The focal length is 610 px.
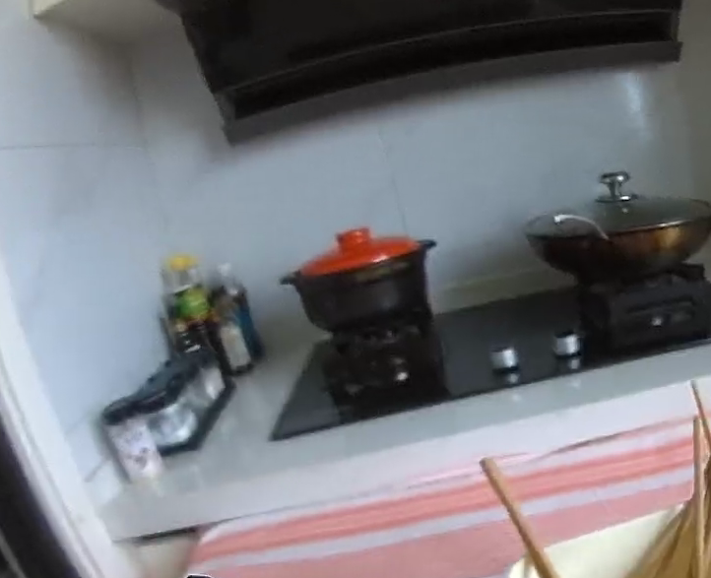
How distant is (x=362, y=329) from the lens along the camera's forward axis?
0.943 metres

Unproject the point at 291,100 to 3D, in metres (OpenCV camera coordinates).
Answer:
(-0.128, -0.353, 1.103)

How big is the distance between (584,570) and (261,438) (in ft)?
1.864

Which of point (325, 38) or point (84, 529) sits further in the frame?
point (325, 38)

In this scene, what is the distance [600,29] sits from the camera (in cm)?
102.3

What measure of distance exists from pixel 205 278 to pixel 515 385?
27.41 inches

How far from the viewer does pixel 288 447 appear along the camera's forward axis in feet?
2.528

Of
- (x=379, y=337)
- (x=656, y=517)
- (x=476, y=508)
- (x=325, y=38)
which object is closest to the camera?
(x=656, y=517)

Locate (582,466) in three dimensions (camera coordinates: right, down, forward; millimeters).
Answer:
(251, 194, 621)

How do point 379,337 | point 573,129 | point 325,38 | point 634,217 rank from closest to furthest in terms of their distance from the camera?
point 634,217
point 379,337
point 325,38
point 573,129

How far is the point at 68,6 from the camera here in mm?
849

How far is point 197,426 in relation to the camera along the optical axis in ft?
2.975

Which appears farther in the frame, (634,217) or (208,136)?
(208,136)

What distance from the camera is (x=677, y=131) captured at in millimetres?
1126

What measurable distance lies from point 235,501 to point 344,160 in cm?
72.7

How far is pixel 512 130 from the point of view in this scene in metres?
1.170

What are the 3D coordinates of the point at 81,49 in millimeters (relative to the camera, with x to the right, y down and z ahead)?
(-514, -452, 978)

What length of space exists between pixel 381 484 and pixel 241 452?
217 millimetres

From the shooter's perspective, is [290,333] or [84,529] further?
[290,333]

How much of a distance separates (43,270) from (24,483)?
288 millimetres

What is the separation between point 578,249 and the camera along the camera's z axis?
84.5 centimetres

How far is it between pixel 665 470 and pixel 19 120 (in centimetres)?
96.1

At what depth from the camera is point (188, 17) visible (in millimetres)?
956
